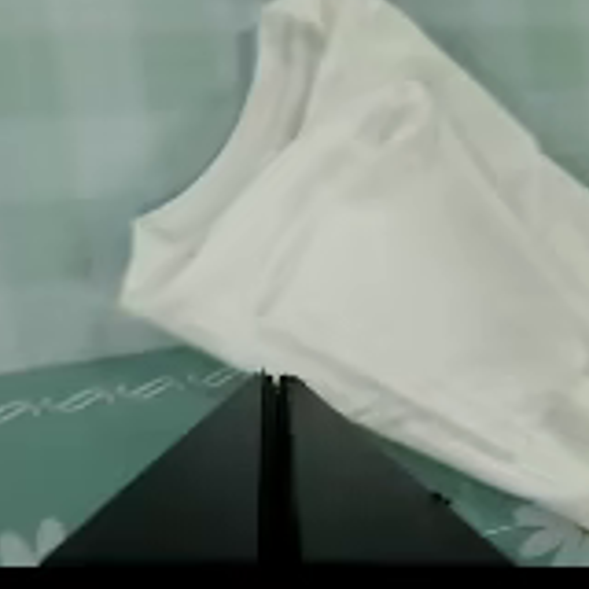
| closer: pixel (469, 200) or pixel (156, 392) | Pixel (156, 392) |
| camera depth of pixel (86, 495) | 41.4 cm |
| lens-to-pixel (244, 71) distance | 44.3 cm |
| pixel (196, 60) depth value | 43.3 cm |
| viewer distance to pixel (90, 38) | 41.1 cm |
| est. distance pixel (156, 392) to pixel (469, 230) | 19.9 cm |
